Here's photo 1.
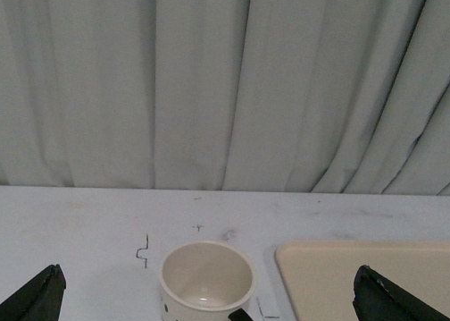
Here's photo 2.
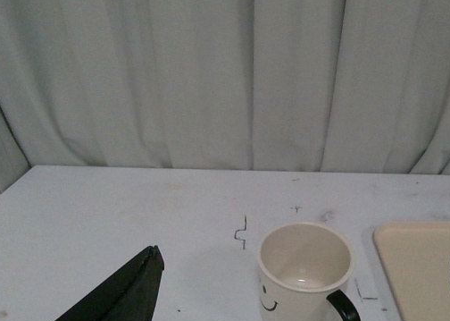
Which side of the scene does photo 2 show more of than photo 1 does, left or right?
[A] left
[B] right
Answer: A
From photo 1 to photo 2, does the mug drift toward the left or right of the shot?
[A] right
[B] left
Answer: A
